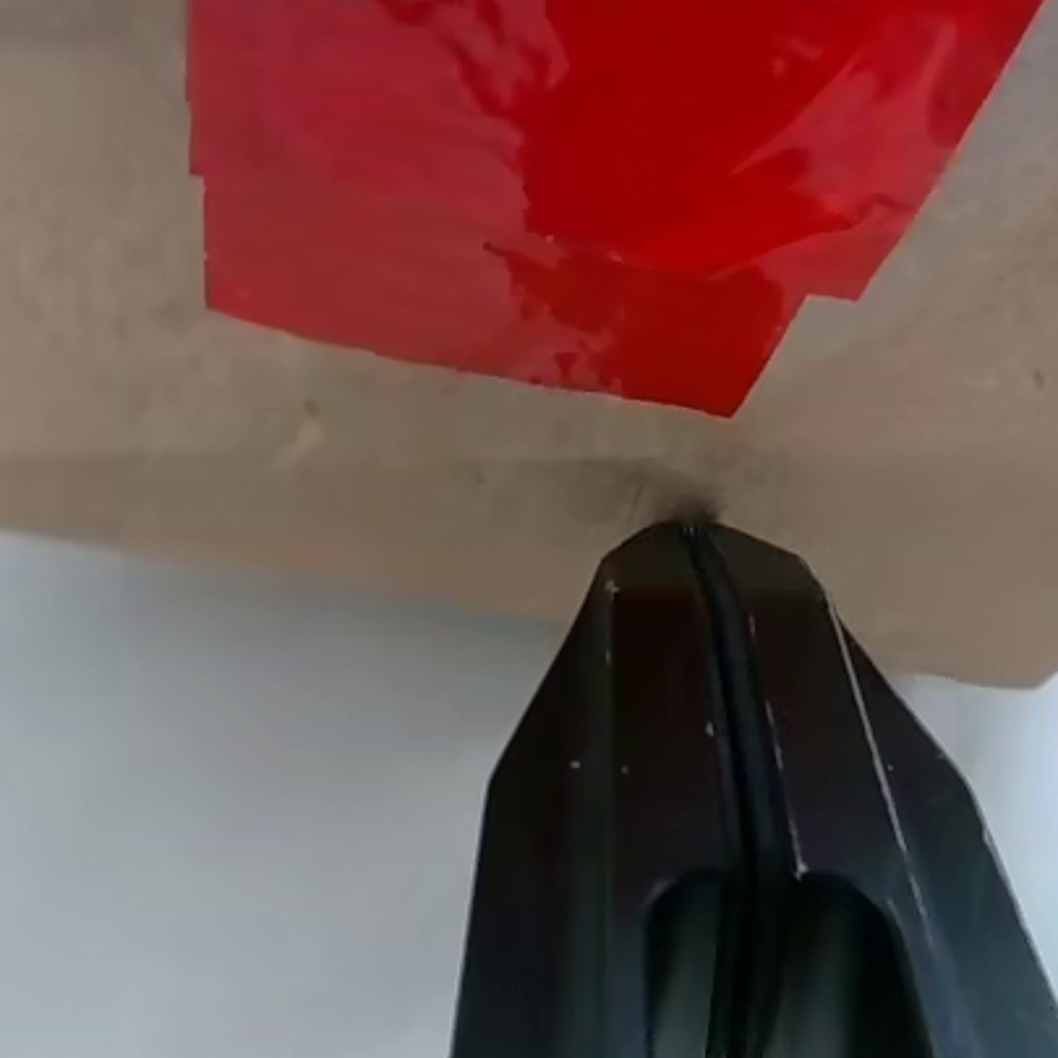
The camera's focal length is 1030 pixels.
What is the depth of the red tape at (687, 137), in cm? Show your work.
Physical size ≈ 4.5 cm
Opposite edges: (192, 137), (962, 137)
Size in the image = 962 - 192 = 770 px
Distance = focal length × physical size / size in the image = 1030 × 4.5 / 770 = 6.0 cm
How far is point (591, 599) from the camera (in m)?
0.072
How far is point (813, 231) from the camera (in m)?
0.064
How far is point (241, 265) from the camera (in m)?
0.065
